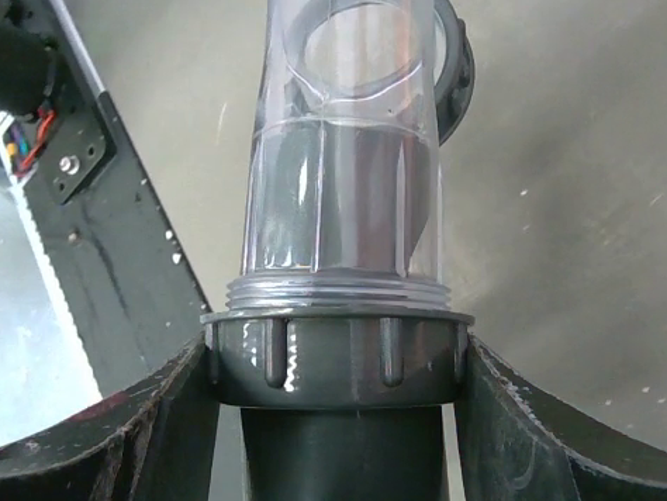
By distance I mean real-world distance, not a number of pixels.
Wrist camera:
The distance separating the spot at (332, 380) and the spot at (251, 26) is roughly 28.5cm.
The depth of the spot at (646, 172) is 22.3cm.
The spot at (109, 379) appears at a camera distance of 38.5cm.
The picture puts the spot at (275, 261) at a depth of 12.3cm.
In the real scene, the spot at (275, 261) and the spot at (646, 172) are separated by 17.8cm, point to point.
